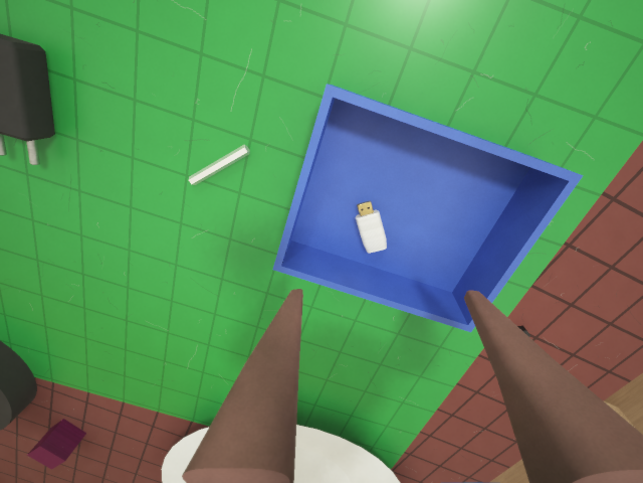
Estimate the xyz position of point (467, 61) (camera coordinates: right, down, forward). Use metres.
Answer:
(0.069, -0.085, 0.148)

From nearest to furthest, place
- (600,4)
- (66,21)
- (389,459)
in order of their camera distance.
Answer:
(600,4), (66,21), (389,459)

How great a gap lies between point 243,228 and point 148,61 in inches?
3.92

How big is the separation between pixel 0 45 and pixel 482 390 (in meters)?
0.354

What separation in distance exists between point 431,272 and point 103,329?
0.821 feet

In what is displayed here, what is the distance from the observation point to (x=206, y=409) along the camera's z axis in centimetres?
27.9

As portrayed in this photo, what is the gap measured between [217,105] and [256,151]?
0.030 meters

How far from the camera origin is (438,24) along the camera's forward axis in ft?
0.469

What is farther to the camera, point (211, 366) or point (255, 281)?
point (211, 366)

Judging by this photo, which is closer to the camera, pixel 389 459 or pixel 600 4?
pixel 600 4

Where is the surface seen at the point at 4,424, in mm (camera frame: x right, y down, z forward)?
(-277, 159, 274)

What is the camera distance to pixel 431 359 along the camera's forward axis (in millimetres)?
231

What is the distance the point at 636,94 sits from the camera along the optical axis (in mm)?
148

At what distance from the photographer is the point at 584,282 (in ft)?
0.637

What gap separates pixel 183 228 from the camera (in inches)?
7.91

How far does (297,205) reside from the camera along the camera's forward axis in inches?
5.94

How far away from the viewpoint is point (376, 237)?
0.596 ft
